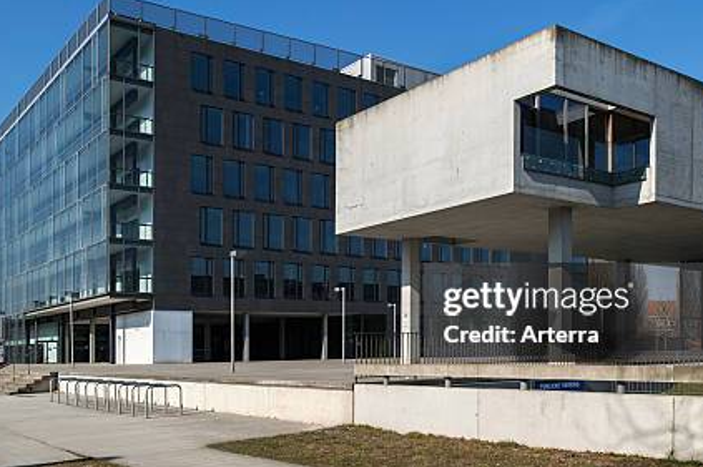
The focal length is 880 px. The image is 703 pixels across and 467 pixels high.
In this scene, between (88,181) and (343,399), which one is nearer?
(343,399)

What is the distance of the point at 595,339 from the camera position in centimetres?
1620

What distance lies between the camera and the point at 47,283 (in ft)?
216

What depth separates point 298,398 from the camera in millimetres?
20135

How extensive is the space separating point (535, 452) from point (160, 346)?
44466mm

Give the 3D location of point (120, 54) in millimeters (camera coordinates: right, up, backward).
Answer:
(-15027, 11670, -56281)

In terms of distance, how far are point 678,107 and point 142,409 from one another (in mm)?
16857

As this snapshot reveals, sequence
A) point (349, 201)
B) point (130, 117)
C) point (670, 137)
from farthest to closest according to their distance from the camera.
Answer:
point (130, 117)
point (349, 201)
point (670, 137)

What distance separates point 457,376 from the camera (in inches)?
662

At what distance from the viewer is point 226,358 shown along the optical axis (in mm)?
63361

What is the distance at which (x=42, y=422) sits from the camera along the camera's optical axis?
2289cm

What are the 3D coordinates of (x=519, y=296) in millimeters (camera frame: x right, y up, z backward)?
(3345, -1255, -17623)

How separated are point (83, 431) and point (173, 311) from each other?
35889mm

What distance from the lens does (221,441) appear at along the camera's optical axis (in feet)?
56.3

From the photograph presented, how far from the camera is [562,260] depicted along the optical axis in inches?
855

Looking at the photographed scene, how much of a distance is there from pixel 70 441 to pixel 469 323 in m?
8.62

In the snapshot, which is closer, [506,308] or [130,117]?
[506,308]

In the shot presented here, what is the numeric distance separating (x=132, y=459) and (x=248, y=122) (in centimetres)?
4820

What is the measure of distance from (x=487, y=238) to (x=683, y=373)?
15.1 m

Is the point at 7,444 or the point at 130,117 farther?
the point at 130,117

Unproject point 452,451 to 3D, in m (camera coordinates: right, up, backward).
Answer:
(1.64, -3.53, -14.40)

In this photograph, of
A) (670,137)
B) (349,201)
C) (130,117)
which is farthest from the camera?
(130,117)

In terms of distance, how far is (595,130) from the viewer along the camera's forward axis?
21.9 meters
